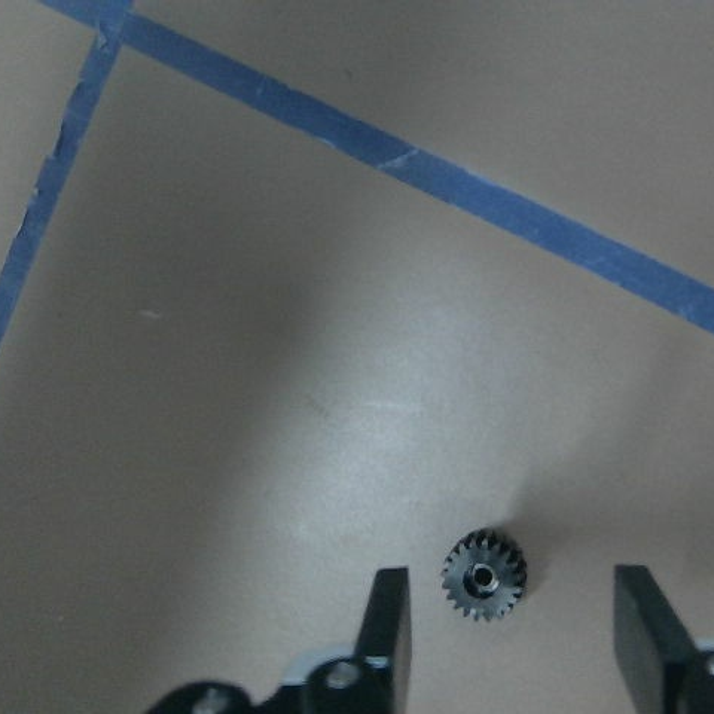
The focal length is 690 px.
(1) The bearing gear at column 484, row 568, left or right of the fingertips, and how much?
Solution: 0.005 metres to the left
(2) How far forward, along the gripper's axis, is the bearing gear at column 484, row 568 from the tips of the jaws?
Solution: 0.025 metres
